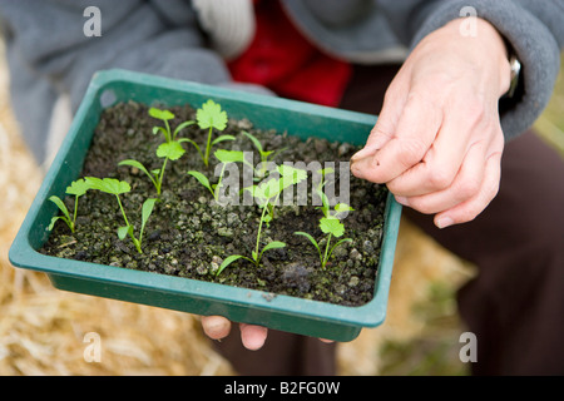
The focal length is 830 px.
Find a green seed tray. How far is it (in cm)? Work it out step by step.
Location: (193, 288)
Opposite edges: (47, 176), (392, 262)
Size in pixels = √((392 − 47)² + (262 − 176)²) = 356 px
Physical size ≈ 21.0 cm
Distance = focal length × physical size / size in pixels = 830 × 21.0 / 356 = 49.0 cm
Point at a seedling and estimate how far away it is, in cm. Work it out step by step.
Location: (267, 204)
Opposite edges: (218, 275), (288, 166)
Size in pixels = √((288 − 218)² + (275 − 166)²) = 130 px
Physical size ≈ 7.8 cm
Distance = focal length × physical size / size in pixels = 830 × 7.8 / 130 = 49.8 cm
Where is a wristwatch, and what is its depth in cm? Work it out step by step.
Location: (514, 75)
Opposite edges: (511, 97), (515, 54)
Size in pixels = √((515 − 511)² + (97 − 54)²) = 43 px
Physical size ≈ 2.8 cm
Distance = focal length × physical size / size in pixels = 830 × 2.8 / 43 = 54.0 cm
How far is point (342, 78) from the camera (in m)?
0.72
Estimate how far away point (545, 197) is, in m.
0.65
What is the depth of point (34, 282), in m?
0.73
